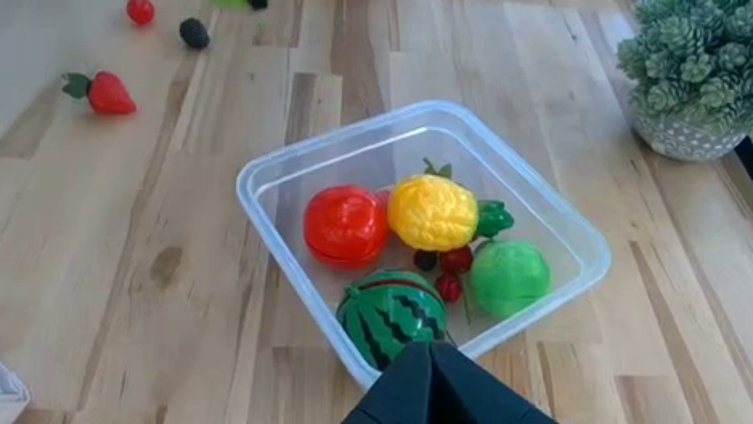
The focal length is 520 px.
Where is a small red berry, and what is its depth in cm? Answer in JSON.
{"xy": [450, 278], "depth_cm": 35.8}
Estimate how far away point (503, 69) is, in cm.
55.8
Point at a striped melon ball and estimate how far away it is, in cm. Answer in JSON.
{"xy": [390, 313], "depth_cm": 27.6}
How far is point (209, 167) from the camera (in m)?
0.420
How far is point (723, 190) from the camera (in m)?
0.474
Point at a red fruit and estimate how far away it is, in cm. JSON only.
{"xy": [105, 90], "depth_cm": 42.6}
